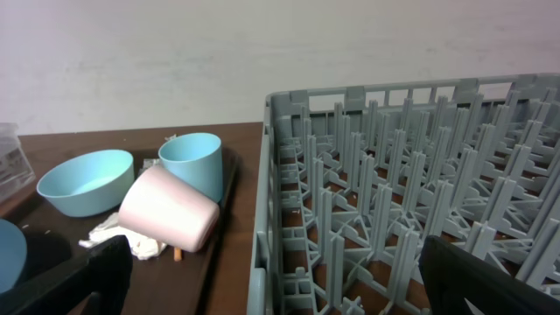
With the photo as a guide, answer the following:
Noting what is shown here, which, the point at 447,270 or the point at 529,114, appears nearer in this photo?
the point at 447,270

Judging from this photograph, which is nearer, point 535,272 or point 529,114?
point 535,272

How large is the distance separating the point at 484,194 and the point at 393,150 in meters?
0.12

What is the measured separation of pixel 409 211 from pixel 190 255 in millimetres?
252

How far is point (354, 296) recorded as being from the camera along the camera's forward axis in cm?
25.4

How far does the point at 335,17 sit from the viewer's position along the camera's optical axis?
0.52m

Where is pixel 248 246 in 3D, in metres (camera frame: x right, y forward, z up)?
(-0.032, 0.324, -0.103)

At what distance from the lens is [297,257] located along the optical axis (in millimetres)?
290

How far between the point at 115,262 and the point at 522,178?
461 mm

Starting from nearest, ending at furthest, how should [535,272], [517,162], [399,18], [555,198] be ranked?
[535,272] → [555,198] → [517,162] → [399,18]

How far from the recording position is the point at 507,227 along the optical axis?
294mm

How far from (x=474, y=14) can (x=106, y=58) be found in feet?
2.34

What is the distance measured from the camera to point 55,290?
61mm

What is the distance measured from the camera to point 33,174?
0.48 metres

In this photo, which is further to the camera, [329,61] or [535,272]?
[329,61]

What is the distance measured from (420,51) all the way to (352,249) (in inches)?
17.35

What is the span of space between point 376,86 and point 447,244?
0.43 m

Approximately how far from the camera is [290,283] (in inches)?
10.12

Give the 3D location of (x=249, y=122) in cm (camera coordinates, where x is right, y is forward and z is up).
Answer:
(-6.0, 62.6, 7.3)

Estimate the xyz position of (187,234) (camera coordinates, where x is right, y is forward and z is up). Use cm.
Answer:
(-9.1, 28.8, -7.9)

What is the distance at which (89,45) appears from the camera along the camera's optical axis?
565mm

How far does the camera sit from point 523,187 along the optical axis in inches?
14.37

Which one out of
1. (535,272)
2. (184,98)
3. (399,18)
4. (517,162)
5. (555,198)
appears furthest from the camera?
(184,98)
